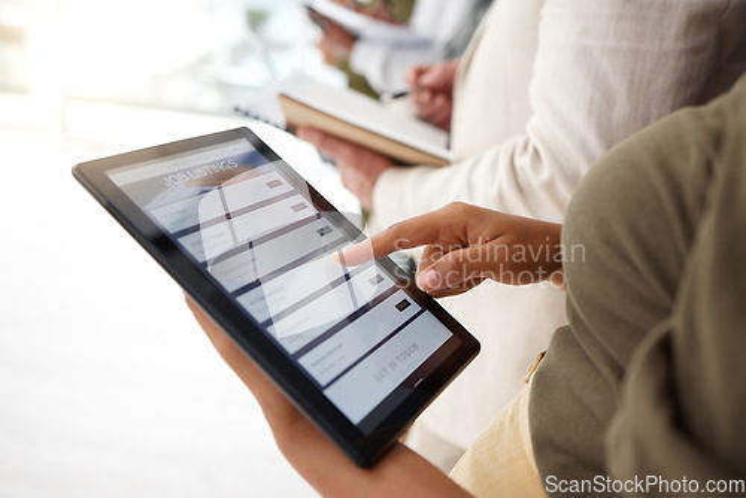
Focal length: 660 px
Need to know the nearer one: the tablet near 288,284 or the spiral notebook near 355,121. the tablet
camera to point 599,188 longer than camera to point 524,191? no
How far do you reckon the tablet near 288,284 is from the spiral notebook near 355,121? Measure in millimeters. 239 mm
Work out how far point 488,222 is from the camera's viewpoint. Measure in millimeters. 434 mm
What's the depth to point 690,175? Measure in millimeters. 289 mm
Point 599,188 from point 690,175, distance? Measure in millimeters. 44 mm
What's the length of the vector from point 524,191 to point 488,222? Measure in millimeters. 111 mm
